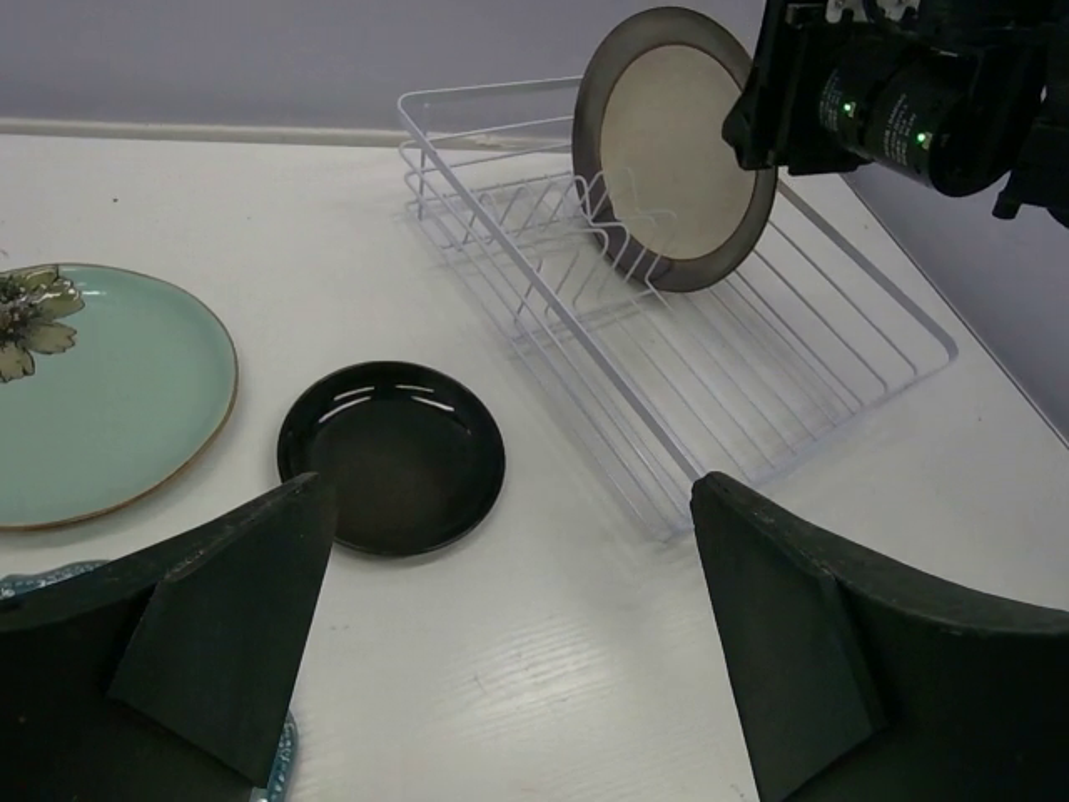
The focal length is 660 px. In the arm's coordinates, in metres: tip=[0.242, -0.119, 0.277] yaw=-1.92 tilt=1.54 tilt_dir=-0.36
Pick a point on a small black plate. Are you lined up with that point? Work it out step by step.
Small black plate: pixel (406, 443)
Where the gripper would land if lowered straight down: (401, 726)
Gap right in the picture ≈ -0.019 m
Gap up in the picture ≈ 0.179 m
Picture right, in the arm's axes = (cos(yaw), sin(yaw)) = (cos(-1.92), sin(-1.92)) = (-0.342, -0.940)
Picture up, in the arm's axes = (-sin(yaw), cos(yaw)) = (0.940, -0.342)
Move = gap right × picture right + gap up × picture up = -0.019 × (-0.342, -0.940) + 0.179 × (0.940, -0.342) = (0.175, -0.043) m
Target = tip + move = (0.242, -0.119) + (0.175, -0.043) = (0.417, -0.162) m
Length of the move = √(0.175² + (-0.043)²) = 0.180 m
Lined up (within 0.02 m)? 0.180 ≥ 0.02, so no
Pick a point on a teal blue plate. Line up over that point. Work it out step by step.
Teal blue plate: pixel (117, 363)
Where the gripper would land if lowered straight down: (401, 726)
Gap right in the picture ≈ -0.213 m
Gap up in the picture ≈ 0.205 m
Picture right, in the arm's axes = (cos(yaw), sin(yaw)) = (cos(-1.92), sin(-1.92)) = (-0.342, -0.940)
Picture up, in the arm's axes = (-sin(yaw), cos(yaw)) = (0.940, -0.342)
Move = gap right × picture right + gap up × picture up = -0.213 × (-0.342, -0.940) + 0.205 × (0.940, -0.342) = (0.266, 0.130) m
Target = tip + move = (0.242, -0.119) + (0.266, 0.130) = (0.508, 0.011) m
Length of the move = √(0.266² + 0.130²) = 0.296 m
Lined up before moving (within 0.02 m)? 0.296 ≥ 0.02, so no
